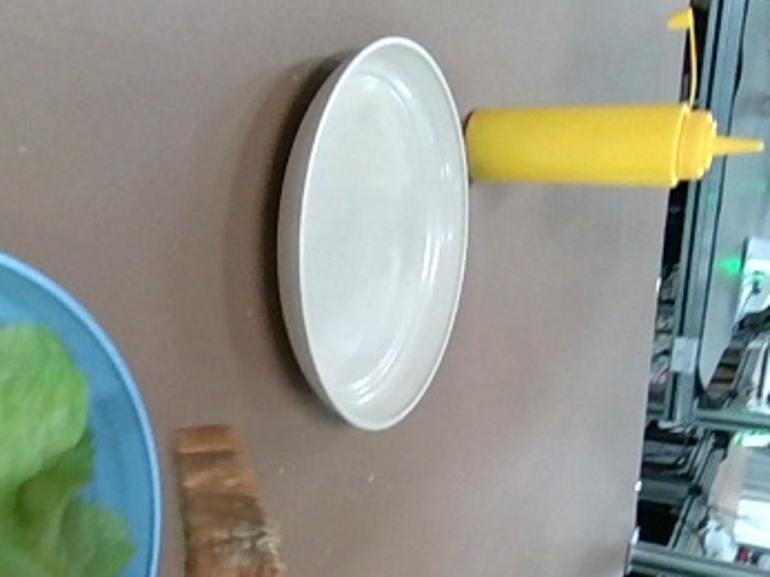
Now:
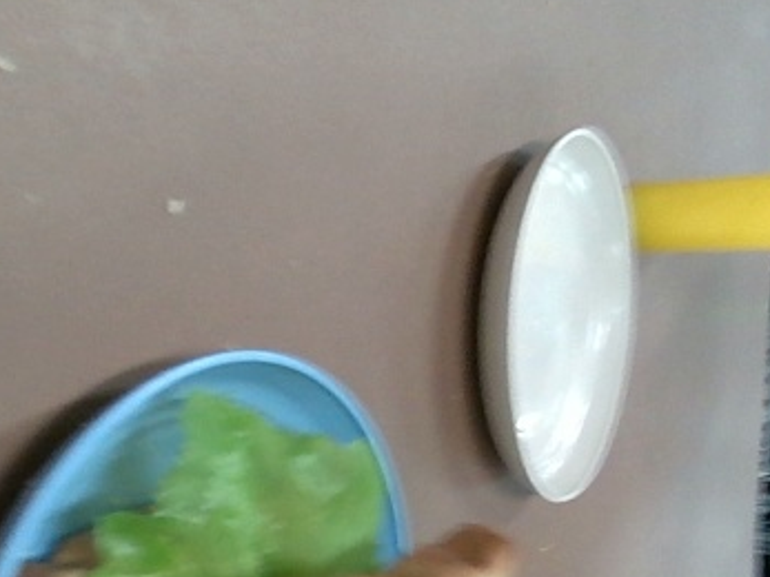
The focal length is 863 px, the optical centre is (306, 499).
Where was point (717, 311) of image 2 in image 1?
[595, 253]
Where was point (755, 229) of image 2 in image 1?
[596, 162]
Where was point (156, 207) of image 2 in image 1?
out of view
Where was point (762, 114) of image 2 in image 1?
[654, 54]
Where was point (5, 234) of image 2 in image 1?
out of view
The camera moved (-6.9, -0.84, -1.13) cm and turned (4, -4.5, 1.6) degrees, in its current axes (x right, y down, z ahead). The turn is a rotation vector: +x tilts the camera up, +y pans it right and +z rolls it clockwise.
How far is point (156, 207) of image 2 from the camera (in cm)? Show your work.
Match in image 1: out of view, so can't triangulate
Estimated depth ≈ 24.9 cm
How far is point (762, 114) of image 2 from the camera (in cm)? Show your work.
Match in image 1: (654, 54)
Lens distortion: small
Corrected for the turn = (654, 54) rotated by (-4, 4.5, -1.6) degrees = (710, 104)
Shift in x = 710 - 762 = -52 px
Pixels from centre = 710 - 306 = 404 px
Depth = (focal length * move right - pixels from centre * move ahead) / shift = (863 * (-6.9) - 404 * (-1.13)) / (-52) = (-5954.7 - (-456.52)) / (-52) = -5498.18 / (-52) = 105.7 cm
